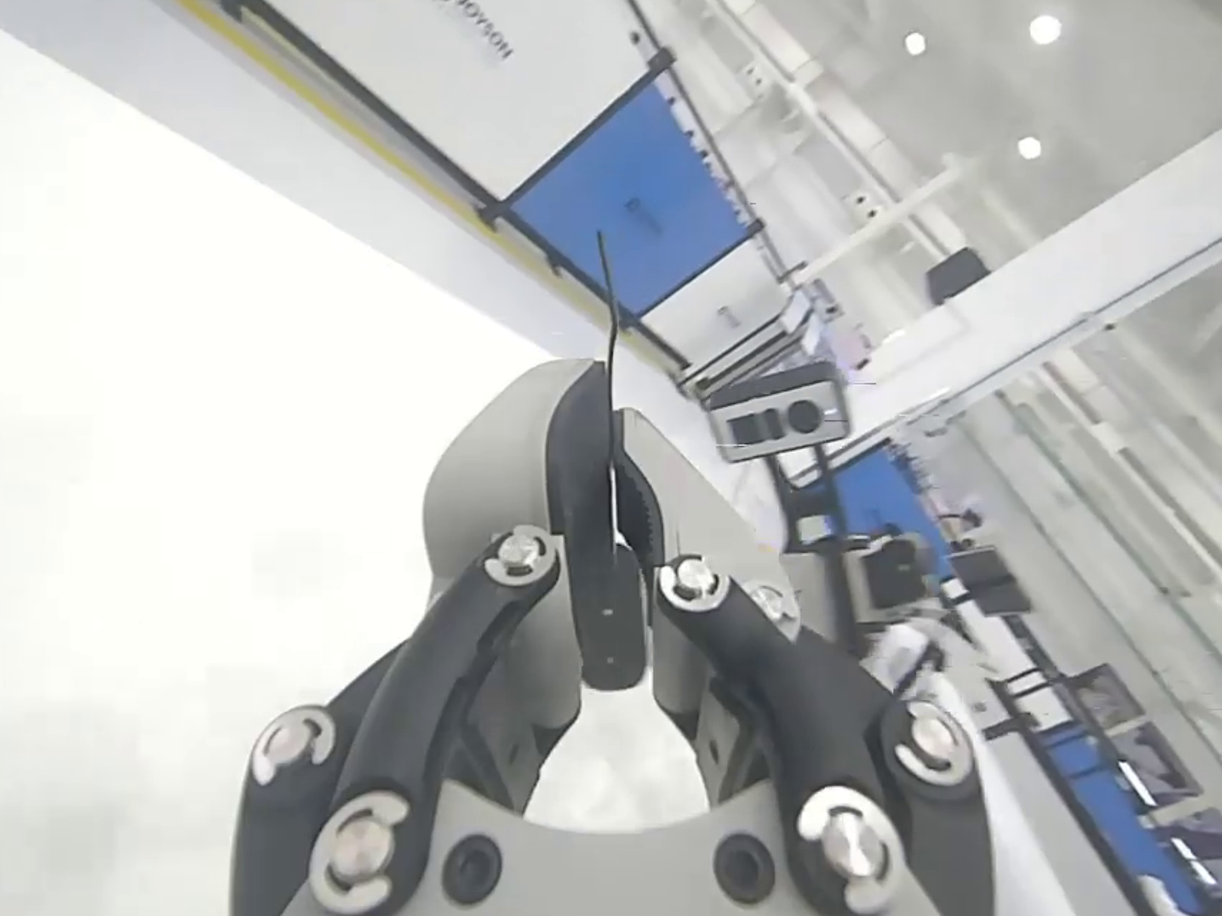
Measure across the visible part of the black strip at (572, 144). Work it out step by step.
Physical size ≈ 96.5 cm
Opposite edges: (494, 219), (670, 52)
Size in the image = √((670 − 494)² + (219 − 52)²) = 243 px
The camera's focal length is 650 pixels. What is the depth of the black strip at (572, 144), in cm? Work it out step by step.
Distance from the camera = focal length × physical size / size in the image = 650 × 96.5 / 243 = 258.1 cm
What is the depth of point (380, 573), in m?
0.39
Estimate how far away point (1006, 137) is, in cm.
415.6
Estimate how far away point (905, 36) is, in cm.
443.8
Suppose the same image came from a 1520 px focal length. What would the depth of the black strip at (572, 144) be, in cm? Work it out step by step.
Distance from the camera = focal length × physical size / size in the image = 1520 × 96.5 / 243 = 603.6 cm
